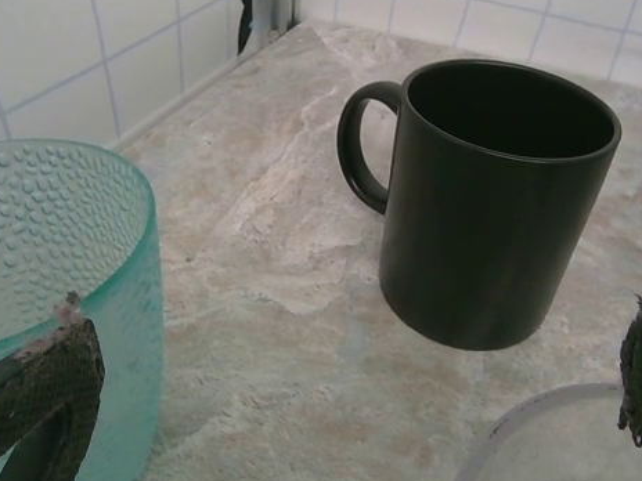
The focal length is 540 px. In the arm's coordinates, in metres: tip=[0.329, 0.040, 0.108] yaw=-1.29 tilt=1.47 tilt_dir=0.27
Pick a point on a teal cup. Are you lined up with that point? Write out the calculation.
Teal cup: at (25, 255)
Spot straight below the gripper: below the picture
Offset right in the picture: about -0.102 m
Offset up in the picture: about 0.064 m
Picture right, in the arm's axes = (cos(yaw), sin(yaw)) = (cos(-1.29), sin(-1.29)) = (0.277, -0.961)
Picture up, in the arm's axes = (-sin(yaw), cos(yaw)) = (0.961, 0.277)
Move = offset right * picture right + offset up * picture up = -0.102 * (0.277, -0.961) + 0.064 * (0.961, 0.277) = (0.033, 0.116) m
New position = tip + move = (0.329, 0.040) + (0.033, 0.116) = (0.362, 0.156) m
Length of the move = sqrt(0.033^2 + 0.116^2) = 0.121 m
Lined up (within 0.02 m)? 0.121 >= 0.02, so no
